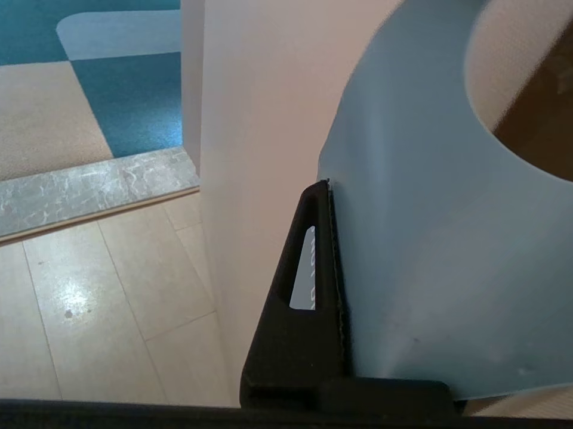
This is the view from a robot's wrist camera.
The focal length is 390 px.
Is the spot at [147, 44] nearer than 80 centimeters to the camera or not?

No

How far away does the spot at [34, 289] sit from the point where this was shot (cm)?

The spot at [34, 289] is at a depth of 104.4 centimeters.

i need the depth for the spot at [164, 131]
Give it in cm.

The z-distance from the camera to the spot at [164, 131] is 155.9 centimeters.

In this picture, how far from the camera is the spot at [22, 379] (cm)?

The spot at [22, 379] is at a depth of 90.2 centimeters.

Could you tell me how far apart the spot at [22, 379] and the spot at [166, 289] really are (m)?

Measured point to point, the spot at [22, 379] and the spot at [166, 289] are 0.377 meters apart.

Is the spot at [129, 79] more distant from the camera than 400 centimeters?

No

